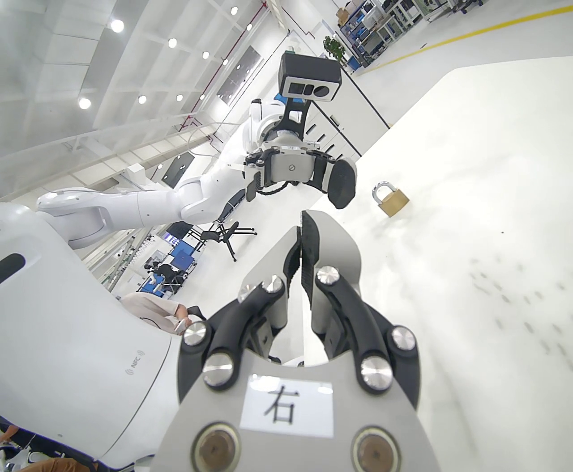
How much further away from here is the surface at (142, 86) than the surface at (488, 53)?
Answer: Around 2.21 m.
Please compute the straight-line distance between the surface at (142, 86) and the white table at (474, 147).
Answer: Around 5.41 m.
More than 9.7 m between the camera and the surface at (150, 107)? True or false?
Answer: False.
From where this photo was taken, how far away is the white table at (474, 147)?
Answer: Around 0.31 m.
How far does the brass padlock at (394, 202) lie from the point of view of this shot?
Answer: Around 0.36 m.
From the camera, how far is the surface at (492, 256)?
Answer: Around 0.20 m.
